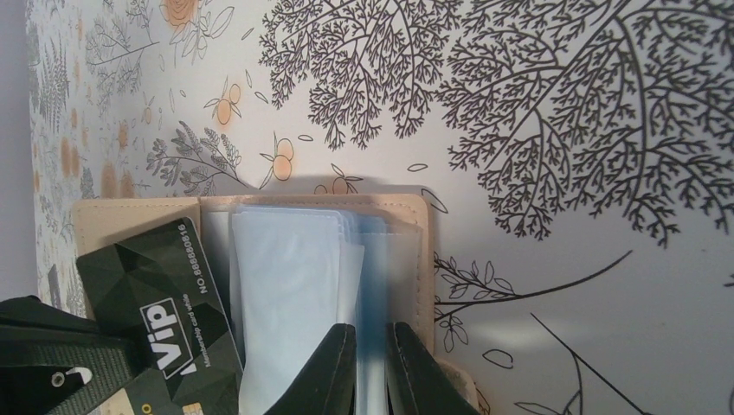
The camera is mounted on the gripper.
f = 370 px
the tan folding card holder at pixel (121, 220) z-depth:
15.2 centimetres
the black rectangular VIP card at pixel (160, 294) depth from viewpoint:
14.4 centimetres
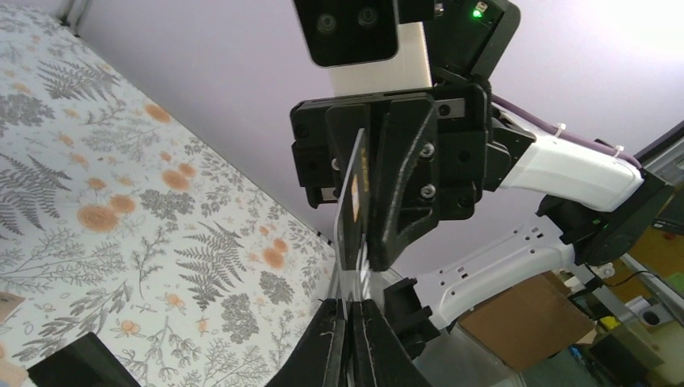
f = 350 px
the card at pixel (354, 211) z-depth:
10.7 centimetres
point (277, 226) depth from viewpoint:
64.3 centimetres
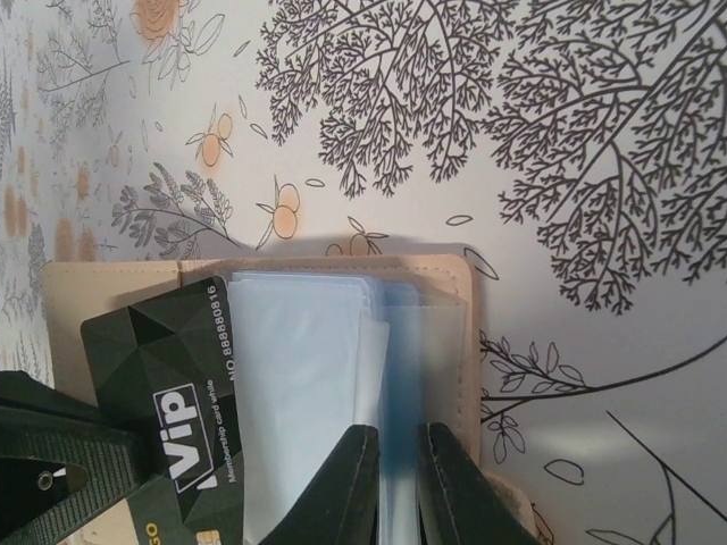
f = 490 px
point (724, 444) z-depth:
6.4 centimetres
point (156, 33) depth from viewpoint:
18.9 centimetres
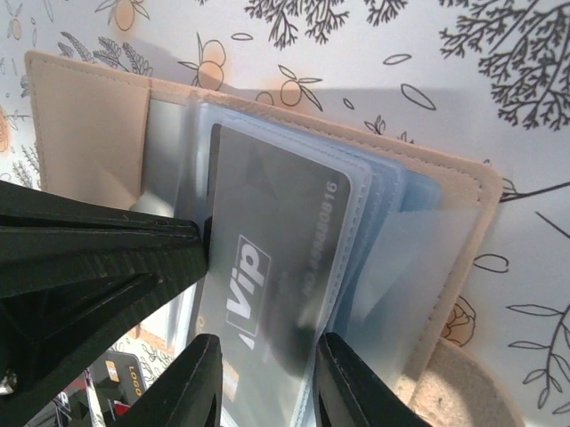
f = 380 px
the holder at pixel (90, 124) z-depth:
14.1 centimetres
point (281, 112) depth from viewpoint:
10.5 centimetres
